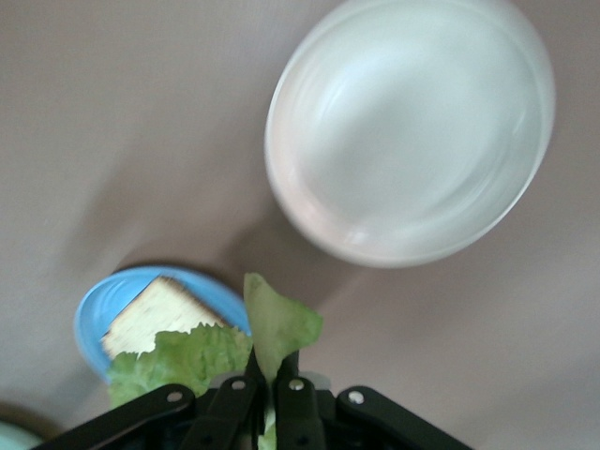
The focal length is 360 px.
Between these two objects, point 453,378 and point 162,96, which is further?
point 453,378

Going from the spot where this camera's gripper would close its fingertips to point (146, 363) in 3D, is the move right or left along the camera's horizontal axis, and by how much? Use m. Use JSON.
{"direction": "left", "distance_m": 0.064}

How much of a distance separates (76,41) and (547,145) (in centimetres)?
36.6

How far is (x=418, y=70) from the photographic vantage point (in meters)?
0.26

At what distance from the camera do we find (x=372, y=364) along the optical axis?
40.0 centimetres

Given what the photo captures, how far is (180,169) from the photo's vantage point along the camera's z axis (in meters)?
0.31

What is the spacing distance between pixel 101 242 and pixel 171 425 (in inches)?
11.53

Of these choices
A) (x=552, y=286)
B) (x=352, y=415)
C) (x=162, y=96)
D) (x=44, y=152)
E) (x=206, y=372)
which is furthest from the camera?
(x=552, y=286)

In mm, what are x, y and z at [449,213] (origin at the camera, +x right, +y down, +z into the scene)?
(123, -11, 302)

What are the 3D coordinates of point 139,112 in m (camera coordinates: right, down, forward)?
(-0.130, -0.091, 0.288)

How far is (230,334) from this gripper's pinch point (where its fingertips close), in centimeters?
2.5

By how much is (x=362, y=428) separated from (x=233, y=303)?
0.27 m

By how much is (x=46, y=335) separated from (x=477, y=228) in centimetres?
46.8

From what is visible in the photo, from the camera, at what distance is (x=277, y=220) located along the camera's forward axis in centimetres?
32.4

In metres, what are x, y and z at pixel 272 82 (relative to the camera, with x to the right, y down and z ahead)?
(-0.022, -0.107, 0.271)

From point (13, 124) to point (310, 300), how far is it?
302mm

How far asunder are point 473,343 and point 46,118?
45.1 cm

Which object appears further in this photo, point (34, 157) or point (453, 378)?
point (453, 378)

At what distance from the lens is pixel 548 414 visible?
41.9cm

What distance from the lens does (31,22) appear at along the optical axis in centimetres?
26.3

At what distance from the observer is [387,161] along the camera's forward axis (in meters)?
0.29

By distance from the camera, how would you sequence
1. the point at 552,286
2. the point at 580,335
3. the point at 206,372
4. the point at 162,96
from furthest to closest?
the point at 580,335, the point at 552,286, the point at 162,96, the point at 206,372

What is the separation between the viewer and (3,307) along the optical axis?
15.57 inches

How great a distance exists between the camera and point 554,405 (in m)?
0.41

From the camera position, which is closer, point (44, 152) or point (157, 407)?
point (157, 407)

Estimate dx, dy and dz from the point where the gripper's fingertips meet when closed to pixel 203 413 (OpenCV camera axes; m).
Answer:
(-0.019, -0.003, -0.054)

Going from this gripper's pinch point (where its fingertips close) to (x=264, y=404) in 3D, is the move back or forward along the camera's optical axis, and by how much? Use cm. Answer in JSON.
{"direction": "back", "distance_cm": 3.5}
